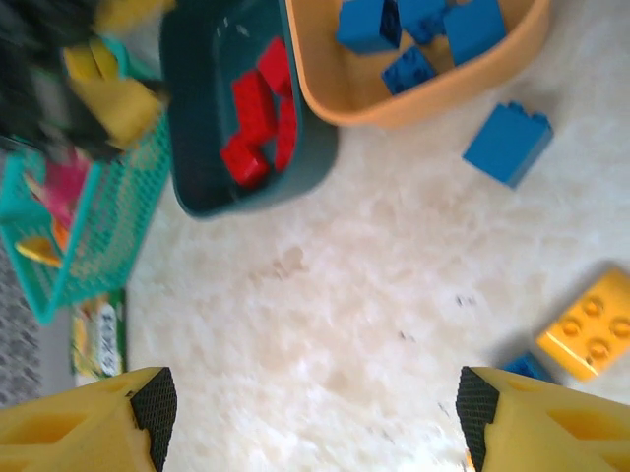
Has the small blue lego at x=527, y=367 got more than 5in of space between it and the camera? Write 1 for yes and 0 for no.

1

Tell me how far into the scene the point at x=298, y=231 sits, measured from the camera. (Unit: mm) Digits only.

363

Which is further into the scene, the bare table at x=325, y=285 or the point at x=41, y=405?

bare table at x=325, y=285

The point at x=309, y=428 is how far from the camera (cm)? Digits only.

34.9

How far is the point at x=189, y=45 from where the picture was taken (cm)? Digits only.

41.3

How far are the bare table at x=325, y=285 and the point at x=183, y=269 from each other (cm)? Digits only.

21.1

